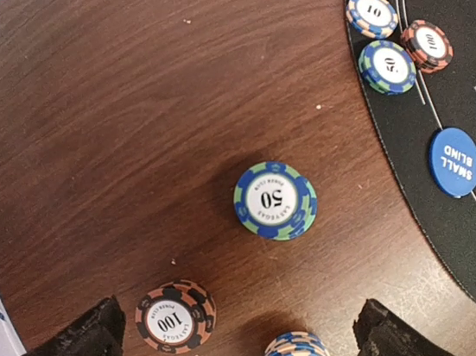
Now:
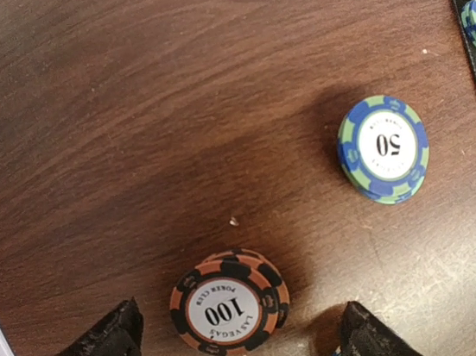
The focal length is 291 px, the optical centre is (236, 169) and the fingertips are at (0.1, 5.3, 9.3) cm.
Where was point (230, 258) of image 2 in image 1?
[169, 286]
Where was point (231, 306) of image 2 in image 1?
[173, 318]
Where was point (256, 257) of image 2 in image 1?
[187, 284]
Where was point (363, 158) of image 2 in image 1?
[251, 212]
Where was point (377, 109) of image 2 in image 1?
[261, 173]
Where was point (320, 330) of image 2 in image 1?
[249, 335]
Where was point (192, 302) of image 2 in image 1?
[148, 317]
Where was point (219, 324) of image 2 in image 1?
[168, 331]
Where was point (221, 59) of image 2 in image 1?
[154, 148]
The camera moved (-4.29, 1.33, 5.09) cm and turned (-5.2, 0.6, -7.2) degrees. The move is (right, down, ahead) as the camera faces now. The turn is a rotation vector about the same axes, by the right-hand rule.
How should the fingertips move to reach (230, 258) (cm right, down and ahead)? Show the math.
Same point in image 1: (169, 286)
Lens distortion: too large to triangulate
Depth by eye: about 10.2 cm
Right of the camera = (x - centre x) * depth / focal length = (230 - 236) * 10.2 / 291 = -0.2 cm
Down from the camera = (y - centre y) * depth / focal length = (258 - 169) * 10.2 / 291 = 3.1 cm
Offset = (right, down, depth) - fingertips = (-0.2, 3.1, 10.2) - (0.1, 5.3, 9.3) = (-0.3, -2.2, 0.9) cm
Would the fingertips close on that exact spot? no
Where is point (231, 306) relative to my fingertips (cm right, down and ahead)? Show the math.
Same point in image 1: (173, 318)
Lens distortion: too large to triangulate
Depth by eye: about 9.7 cm
Right of the camera: about -0.2 cm
Down from the camera: about 4.9 cm
Offset = (right, down, depth) - fingertips = (-0.2, 4.9, 9.7) - (0.1, 5.3, 9.3) = (-0.3, -0.4, 0.4) cm
Would the fingertips close on that exact spot? maybe
